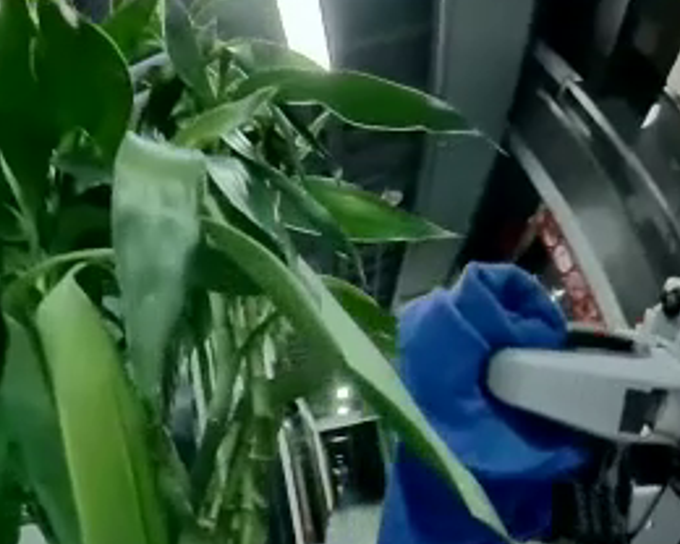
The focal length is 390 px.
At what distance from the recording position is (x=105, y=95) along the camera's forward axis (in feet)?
0.809

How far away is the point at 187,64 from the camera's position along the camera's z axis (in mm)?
344

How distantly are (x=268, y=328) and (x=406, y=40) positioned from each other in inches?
105.59

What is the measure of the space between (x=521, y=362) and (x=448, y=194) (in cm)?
342.6

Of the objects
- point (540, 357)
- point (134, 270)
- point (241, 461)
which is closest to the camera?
point (134, 270)

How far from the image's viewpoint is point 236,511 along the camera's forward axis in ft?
0.940

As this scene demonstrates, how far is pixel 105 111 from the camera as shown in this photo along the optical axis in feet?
0.836

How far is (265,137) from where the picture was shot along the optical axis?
13.48 inches

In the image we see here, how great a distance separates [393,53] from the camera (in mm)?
2562

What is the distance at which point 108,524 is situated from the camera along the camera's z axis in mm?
98

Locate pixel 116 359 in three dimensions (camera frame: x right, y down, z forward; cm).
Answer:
(-7.7, 2.9, 12.0)

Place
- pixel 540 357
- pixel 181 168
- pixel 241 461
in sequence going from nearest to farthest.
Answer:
pixel 181 168, pixel 540 357, pixel 241 461

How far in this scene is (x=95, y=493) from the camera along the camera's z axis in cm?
9.8

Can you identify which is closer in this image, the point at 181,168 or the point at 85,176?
the point at 181,168

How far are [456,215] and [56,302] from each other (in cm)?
381.7

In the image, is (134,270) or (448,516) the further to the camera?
(448,516)

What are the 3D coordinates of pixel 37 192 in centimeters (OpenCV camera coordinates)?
(-23.9, -8.2, 26.8)

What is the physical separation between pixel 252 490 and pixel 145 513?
0.733 feet

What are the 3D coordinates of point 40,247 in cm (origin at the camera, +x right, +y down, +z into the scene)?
(-23.3, -3.3, 26.0)

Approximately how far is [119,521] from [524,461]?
7.07 inches

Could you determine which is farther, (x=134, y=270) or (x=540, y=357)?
(x=540, y=357)

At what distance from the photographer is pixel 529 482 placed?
18.1 cm

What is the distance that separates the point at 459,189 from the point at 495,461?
11.287 feet
